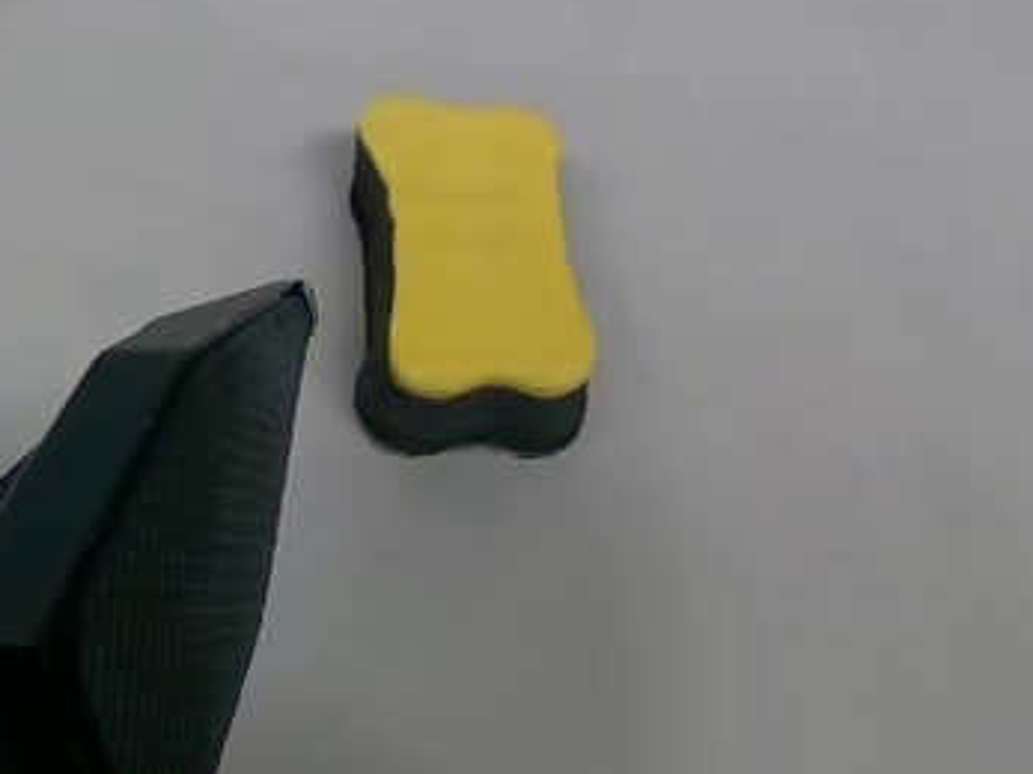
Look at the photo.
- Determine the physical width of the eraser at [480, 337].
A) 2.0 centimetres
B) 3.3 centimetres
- B
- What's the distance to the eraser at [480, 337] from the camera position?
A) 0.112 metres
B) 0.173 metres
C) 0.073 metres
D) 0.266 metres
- B
